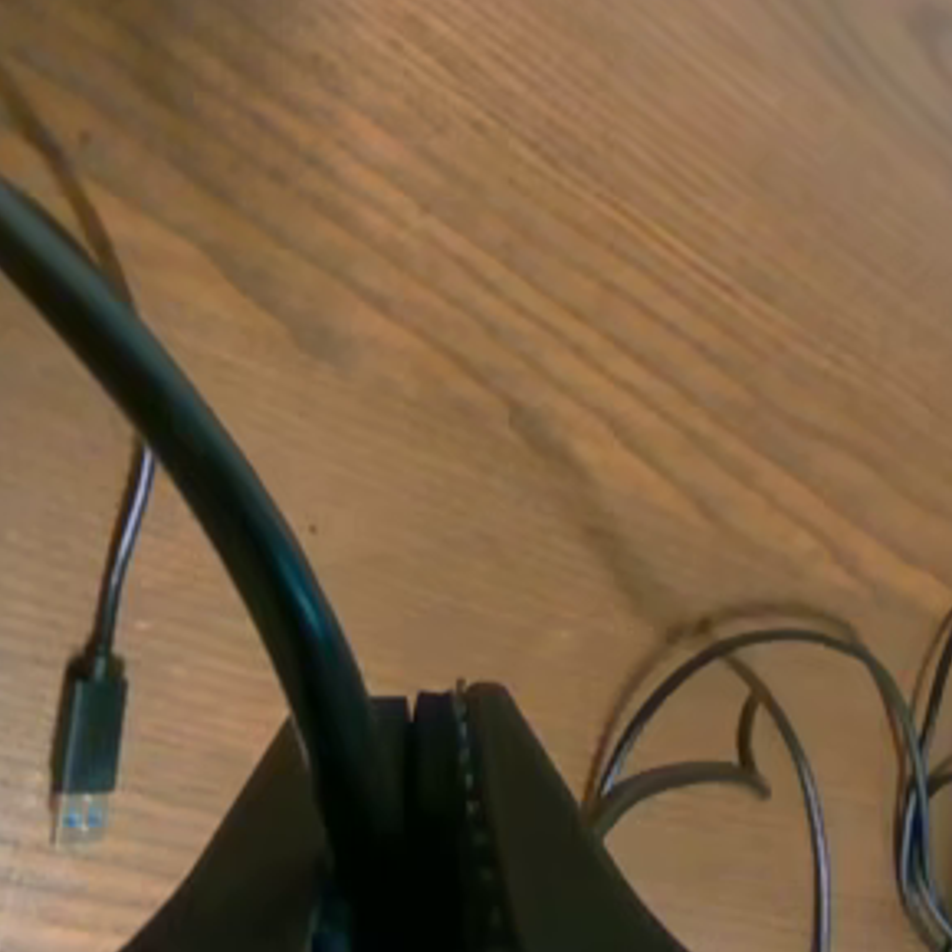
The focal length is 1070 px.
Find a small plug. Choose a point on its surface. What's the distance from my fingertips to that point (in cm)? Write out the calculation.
Where the fingertips would meet: at (403, 746), depth: about 9.5 cm
Small plug: at (93, 684), depth: about 26.7 cm
Forward = object depth - fingertip depth = 26.7 - 9.5 = 17.2 cm
Right of the fingertips: about -8.0 cm
Down from the fingertips: about 4.6 cm
Distance = sqrt(forward^2 + right^2 + down^2) = sqrt(17.2^2 + (-8.0)^2 + 4.6^2) = 19.5 cm
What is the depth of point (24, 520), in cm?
25.9
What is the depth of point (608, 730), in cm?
36.4
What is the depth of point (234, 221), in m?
0.289
